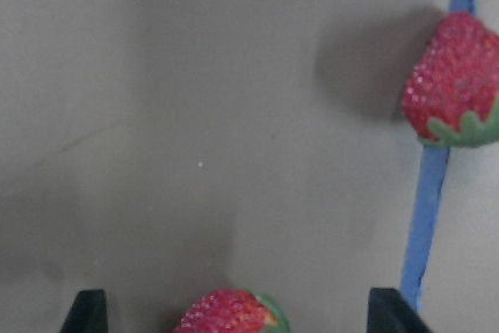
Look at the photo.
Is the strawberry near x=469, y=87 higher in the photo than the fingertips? Yes
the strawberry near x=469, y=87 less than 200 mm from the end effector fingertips Yes
